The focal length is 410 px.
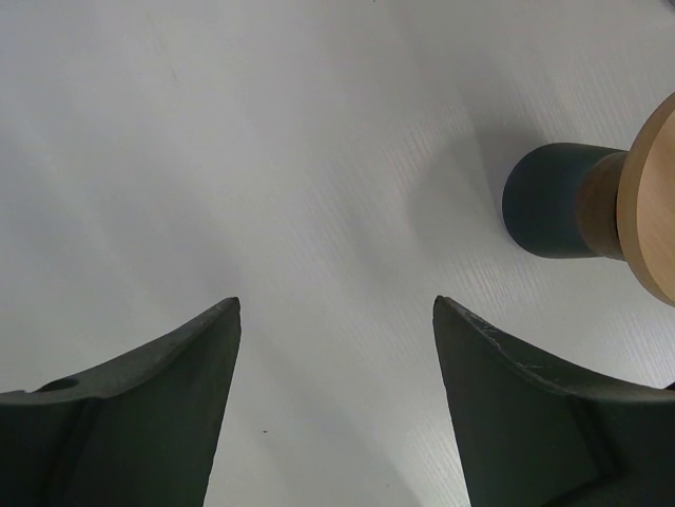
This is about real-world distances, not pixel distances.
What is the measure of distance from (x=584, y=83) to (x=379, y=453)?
13.45 inches

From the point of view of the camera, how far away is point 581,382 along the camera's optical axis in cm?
7.4

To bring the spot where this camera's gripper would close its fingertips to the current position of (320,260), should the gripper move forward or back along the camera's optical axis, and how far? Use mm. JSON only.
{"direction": "forward", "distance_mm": 160}

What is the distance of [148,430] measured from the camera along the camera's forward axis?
0.078 metres

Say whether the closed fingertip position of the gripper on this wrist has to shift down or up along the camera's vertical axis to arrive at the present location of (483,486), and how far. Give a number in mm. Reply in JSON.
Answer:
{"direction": "down", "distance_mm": 39}

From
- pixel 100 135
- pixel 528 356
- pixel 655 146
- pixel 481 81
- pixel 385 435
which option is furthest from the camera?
pixel 385 435

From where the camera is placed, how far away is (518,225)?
12.29 inches

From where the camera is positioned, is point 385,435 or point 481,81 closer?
point 481,81

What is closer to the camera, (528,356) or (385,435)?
(528,356)

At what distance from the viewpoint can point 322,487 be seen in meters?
0.339

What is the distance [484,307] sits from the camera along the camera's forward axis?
1.102 feet

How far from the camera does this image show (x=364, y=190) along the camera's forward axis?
307 millimetres

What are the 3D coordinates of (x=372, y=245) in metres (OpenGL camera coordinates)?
(0.023, 0.008, -0.314)

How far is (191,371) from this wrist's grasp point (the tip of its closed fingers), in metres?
0.061

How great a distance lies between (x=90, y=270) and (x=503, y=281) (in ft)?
1.027

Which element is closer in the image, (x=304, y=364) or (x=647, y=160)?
(x=647, y=160)

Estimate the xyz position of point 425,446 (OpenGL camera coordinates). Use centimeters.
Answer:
(7.1, -16.1, -34.8)

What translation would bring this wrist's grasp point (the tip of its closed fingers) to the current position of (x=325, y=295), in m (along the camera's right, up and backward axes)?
(-0.011, -0.012, -0.165)

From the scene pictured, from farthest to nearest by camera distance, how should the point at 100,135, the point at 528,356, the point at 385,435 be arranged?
the point at 385,435 > the point at 100,135 > the point at 528,356

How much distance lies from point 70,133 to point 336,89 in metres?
0.184

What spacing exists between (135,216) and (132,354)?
0.724 feet

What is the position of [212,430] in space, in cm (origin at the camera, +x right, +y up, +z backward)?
(-3.7, -5.0, -11.7)

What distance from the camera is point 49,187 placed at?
0.275 meters

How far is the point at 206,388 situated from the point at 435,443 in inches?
11.48

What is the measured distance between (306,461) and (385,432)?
0.225ft

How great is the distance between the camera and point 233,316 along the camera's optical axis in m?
0.141

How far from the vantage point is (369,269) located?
31.7cm
